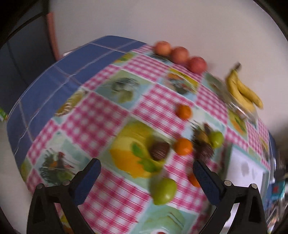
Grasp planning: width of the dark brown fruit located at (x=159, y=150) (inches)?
Just about 1.3 in.

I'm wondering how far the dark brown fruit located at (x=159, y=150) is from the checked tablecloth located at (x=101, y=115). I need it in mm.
Estimated: 143 mm.

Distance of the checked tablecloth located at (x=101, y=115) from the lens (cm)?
Around 22.7 cm.

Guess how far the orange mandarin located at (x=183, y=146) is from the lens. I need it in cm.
Around 19.5 cm.

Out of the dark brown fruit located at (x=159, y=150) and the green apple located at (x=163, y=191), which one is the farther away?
I'd go with the dark brown fruit.

